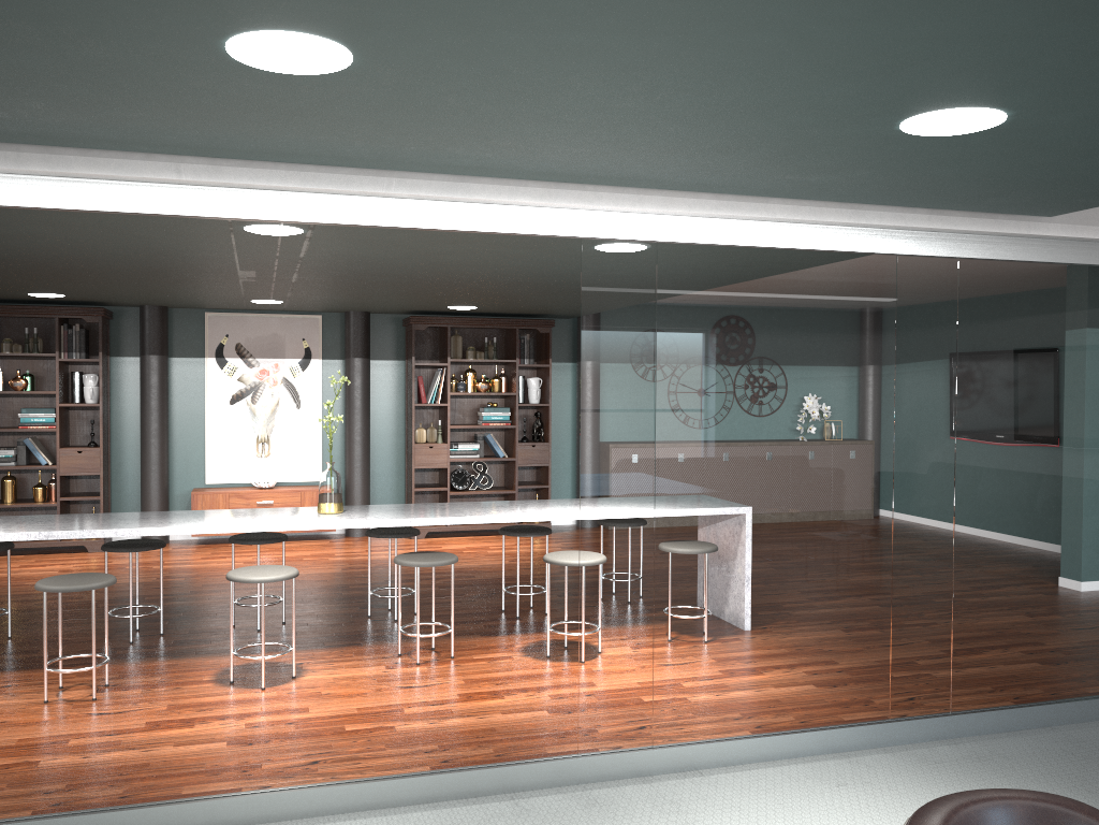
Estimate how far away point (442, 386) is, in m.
8.676
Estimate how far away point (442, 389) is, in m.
8.676
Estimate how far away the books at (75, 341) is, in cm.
782.3
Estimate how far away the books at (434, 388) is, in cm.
869.6
